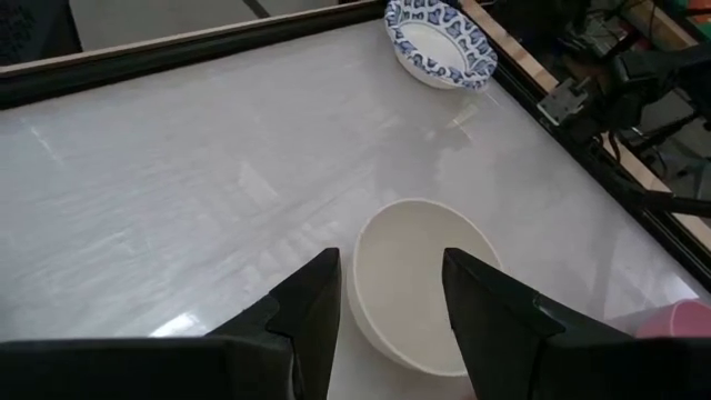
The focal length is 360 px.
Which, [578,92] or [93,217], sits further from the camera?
[578,92]

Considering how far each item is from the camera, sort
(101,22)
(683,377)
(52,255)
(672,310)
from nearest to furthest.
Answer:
(683,377)
(52,255)
(672,310)
(101,22)

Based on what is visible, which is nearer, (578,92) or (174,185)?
(174,185)

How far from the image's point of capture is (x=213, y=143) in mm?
385

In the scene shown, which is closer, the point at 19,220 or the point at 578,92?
the point at 19,220

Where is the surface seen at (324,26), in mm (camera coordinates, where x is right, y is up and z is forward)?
(-51, 271, 548)

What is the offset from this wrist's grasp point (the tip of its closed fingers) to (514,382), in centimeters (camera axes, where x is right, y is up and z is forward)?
(1.9, -1.4, -4.3)

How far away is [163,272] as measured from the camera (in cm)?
30.4

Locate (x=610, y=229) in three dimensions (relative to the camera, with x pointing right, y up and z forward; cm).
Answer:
(41.4, -4.3, 58.4)

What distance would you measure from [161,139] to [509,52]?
0.661 metres

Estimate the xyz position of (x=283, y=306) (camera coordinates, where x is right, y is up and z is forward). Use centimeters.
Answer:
(-1.4, -2.0, 6.9)

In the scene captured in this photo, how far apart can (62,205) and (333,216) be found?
243 millimetres

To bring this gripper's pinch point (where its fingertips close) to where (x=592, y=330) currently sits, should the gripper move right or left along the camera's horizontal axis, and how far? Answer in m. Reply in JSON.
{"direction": "right", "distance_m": 0.029}

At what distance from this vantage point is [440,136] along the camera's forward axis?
20.81 inches

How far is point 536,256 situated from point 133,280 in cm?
46.7

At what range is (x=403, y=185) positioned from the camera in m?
0.454

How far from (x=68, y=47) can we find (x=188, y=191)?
0.580 meters

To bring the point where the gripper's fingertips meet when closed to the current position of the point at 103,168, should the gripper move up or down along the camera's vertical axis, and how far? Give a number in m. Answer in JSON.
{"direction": "up", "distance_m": 0.051}

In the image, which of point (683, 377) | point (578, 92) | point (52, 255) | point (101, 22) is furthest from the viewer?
point (101, 22)

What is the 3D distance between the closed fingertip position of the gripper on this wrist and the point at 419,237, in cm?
26.8

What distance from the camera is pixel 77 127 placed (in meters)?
0.339

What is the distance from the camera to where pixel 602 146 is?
0.638 m

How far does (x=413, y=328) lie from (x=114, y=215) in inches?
11.63

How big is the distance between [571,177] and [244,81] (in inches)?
21.46

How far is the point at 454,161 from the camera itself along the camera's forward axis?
51.5 cm

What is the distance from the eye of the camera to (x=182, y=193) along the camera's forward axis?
34.5cm

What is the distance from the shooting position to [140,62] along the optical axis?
1.219 feet
